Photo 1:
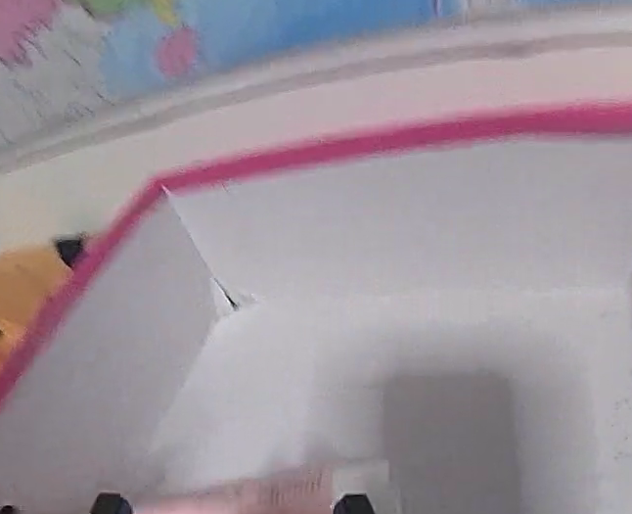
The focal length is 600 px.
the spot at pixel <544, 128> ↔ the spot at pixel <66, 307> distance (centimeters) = 24.1
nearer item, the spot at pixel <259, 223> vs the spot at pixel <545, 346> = spot at pixel <545, 346>
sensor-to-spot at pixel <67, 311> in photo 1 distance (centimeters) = 27.4
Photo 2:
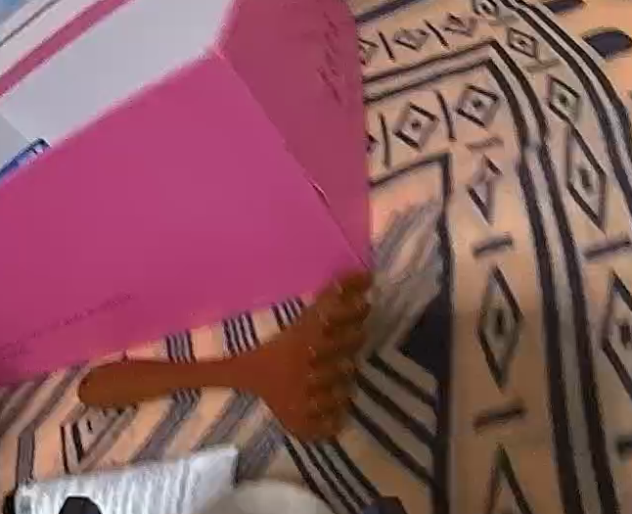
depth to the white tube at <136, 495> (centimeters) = 18.7
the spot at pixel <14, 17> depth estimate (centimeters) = 43.8
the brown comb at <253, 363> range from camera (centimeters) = 21.2
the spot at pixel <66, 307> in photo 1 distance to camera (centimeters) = 27.4
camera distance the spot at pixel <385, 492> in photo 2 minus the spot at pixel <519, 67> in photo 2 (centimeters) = -12.5
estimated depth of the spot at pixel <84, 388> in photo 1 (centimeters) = 27.8
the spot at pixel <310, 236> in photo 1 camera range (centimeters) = 33.9
